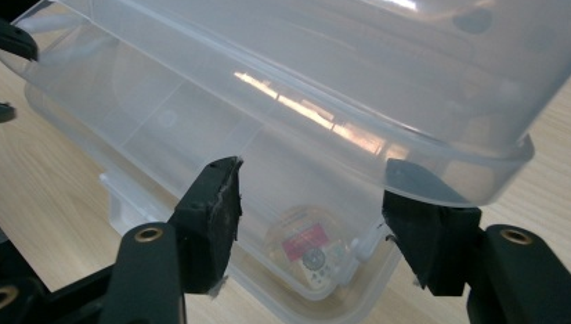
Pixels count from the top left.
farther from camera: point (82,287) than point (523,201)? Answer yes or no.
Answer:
No
